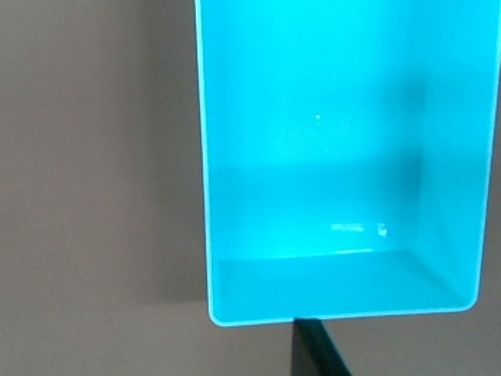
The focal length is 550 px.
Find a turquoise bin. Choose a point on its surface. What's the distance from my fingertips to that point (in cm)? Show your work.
Where the fingertips would meet: at (136, 329), depth ≈ 16.4 cm
Turquoise bin: at (347, 128), depth ≈ 49.6 cm
Forward = object depth − fingertip depth = 49.6 − 16.4 = 33.2 cm
Right of the fingertips ≈ 16.9 cm
Down from the fingertips ≈ -6.1 cm
Distance = √(forward² + right² + down²) = √(33.2² + 16.9² + (-6.1)²) = 37.7 cm
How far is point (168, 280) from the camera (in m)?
0.523
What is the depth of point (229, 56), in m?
0.466
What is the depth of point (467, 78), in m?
0.421
